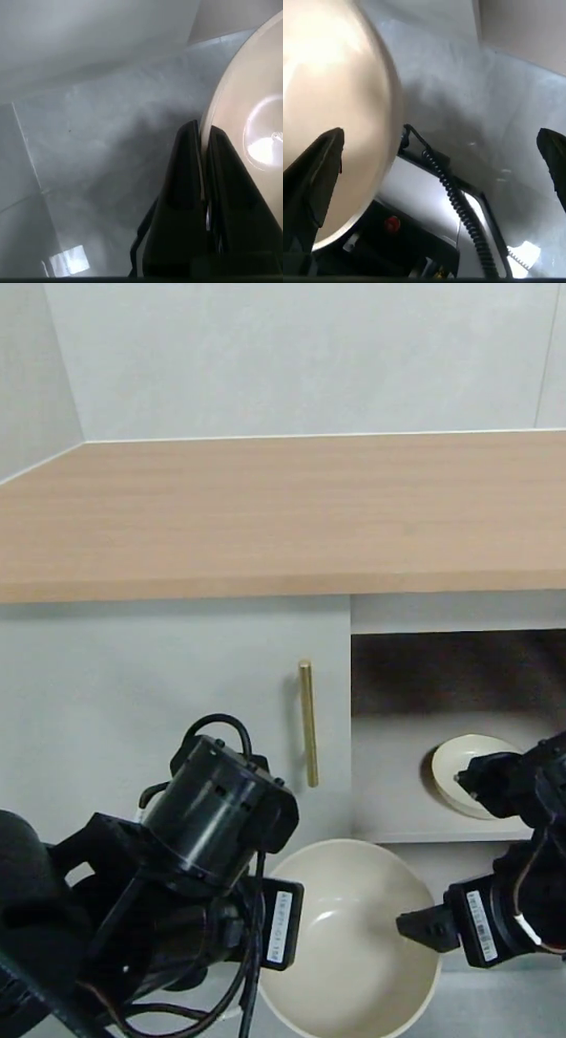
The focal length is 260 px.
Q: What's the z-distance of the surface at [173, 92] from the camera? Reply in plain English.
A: About 64.6 centimetres from the camera.
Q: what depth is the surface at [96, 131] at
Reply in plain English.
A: 66.3 centimetres.
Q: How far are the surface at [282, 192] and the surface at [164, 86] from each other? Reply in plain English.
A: Just about 52.9 centimetres.
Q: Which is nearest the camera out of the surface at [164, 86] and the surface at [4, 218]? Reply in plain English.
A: That would be the surface at [4, 218].
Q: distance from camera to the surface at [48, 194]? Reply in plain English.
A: I'd say 69.1 centimetres.
